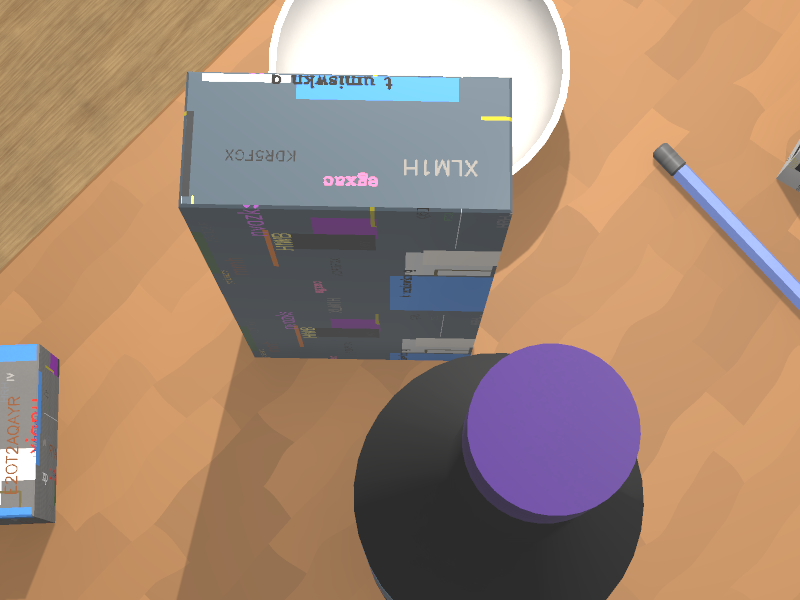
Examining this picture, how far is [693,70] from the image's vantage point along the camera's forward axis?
0.560 metres

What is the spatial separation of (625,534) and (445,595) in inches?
1.89

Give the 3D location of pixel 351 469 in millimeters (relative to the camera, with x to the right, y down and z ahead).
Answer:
(-20, 70, 515)

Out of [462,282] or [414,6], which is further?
[414,6]

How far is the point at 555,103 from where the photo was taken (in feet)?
1.695

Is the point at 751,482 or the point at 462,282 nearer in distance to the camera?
the point at 462,282

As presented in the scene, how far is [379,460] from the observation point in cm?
31.6

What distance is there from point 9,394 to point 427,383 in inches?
9.03

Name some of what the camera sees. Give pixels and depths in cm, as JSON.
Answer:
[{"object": "bottle", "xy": [509, 483], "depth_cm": 21.4}]

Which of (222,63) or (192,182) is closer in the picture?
(192,182)

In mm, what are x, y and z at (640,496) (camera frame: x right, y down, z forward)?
(62, 51, 325)

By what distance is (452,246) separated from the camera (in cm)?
36.7

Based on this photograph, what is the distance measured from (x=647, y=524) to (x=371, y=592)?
0.115m

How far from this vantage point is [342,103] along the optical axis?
1.127 feet

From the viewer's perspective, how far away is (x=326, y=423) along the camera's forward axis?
0.519 meters

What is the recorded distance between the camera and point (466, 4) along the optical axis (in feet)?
1.817

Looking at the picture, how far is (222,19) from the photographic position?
156.5 cm

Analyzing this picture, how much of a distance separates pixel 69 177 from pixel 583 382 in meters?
1.373
